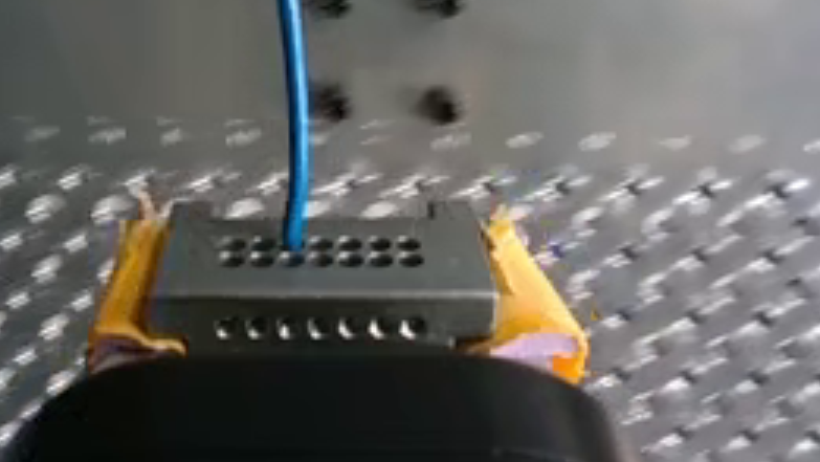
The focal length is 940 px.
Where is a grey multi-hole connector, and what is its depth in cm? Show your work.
Position in the image: (388, 284)
Endpoints: (155, 278), (491, 274)
Size in pixels = √((491 - 155)² + (278 - 274)²) = 336 px
True size ≈ 4.1 cm
Distance from the camera = focal length × true size / size in pixels = 940 × 4.1 / 336 = 11.5 cm
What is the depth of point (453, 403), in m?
0.078
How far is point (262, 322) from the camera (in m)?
0.112
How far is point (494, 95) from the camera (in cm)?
26.2
